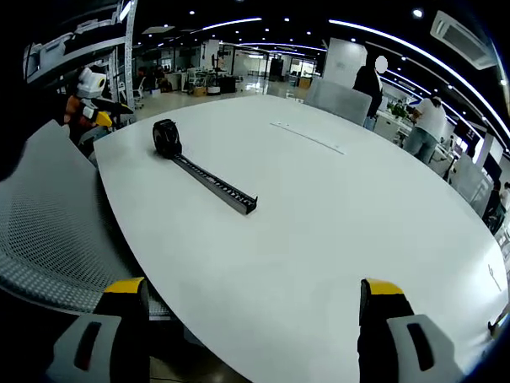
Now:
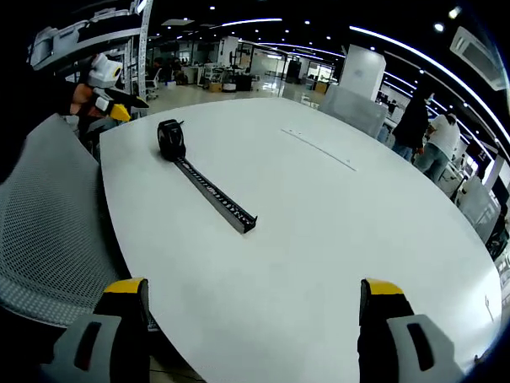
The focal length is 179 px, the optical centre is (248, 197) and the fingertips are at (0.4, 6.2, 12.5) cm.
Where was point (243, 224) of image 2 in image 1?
[244, 206]
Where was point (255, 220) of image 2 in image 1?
[255, 201]
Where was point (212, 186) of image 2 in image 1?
[210, 176]
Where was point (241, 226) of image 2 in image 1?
[243, 208]
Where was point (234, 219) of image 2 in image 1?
[236, 202]
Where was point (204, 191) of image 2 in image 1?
[203, 181]
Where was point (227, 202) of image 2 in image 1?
[227, 188]
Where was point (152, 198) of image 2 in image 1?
[153, 192]
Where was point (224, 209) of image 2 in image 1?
[225, 194]
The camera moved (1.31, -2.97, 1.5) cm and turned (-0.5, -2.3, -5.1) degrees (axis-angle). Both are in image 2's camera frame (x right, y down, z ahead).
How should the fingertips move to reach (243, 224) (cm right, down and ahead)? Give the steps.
In image 1: (244, 206)
Lens distortion: small
Without the rotation = (244, 206) rotated by (0.5, 2.3, 5.1) degrees = (250, 204)
Parallax in y = 204 - 224 = -20 px
Pixels from centre = 204 - 197 = 7 px
Depth = (focal length * move down - pixels from centre * move ahead) / parallax = (179 * (-2.97) - 7 * 1.5) / (-20) = (-531.63 - 10.5) / (-20) = -542.13 / (-20) = 27.1 cm
Right of the camera = (x - centre x) * depth / focal length = (243 - 248) * 27.1 / 179 = -0.8 cm
Down from the camera = (y - centre y) * depth / focal length = (224 - 197) * 27.1 / 179 = 4.1 cm
From the fingertips = (right, down, depth) - fingertips = (-0.8, 4.1, 27.1) - (0.4, 6.2, 12.5) = (-1.2, -2.1, 14.6) cm
Is that point where the fingertips would close? no
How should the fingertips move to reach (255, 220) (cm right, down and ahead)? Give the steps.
In image 1: (255, 201)
Lens distortion: small
Without the rotation = (255, 201) rotated by (0.5, 2.3, 5.1) degrees = (262, 200)
Parallax in y = 200 - 220 = -20 px
Pixels from centre = 200 - 197 = 3 px
Depth = (focal length * move down - pixels from centre * move ahead) / parallax = (179 * (-2.97) - 3 * 1.5) / (-20) = (-531.63 - 4.5) / (-20) = -536.13 / (-20) = 26.8 cm
Right of the camera = (x - centre x) * depth / focal length = (255 - 248) * 26.8 / 179 = 1.0 cm
Down from the camera = (y - centre y) * depth / focal length = (220 - 197) * 26.8 / 179 = 3.4 cm
From the fingertips = (right, down, depth) - fingertips = (1.0, 3.4, 26.8) - (0.4, 6.2, 12.5) = (0.6, -2.8, 14.3) cm
Is that point where the fingertips would close? no
